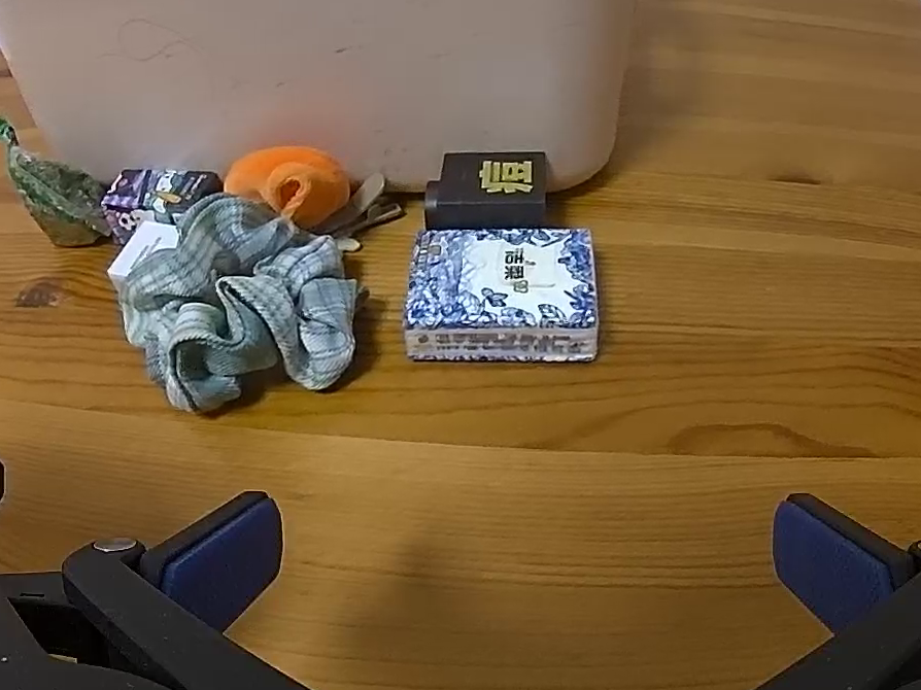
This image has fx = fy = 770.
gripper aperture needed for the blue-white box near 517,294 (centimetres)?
6.2 cm.
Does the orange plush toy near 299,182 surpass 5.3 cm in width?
No.
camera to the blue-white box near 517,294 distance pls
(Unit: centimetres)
24.9 cm.
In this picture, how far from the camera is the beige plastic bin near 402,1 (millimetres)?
237 mm.
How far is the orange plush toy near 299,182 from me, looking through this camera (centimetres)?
25.7 cm.
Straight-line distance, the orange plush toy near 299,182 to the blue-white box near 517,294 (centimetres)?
8.7 cm.
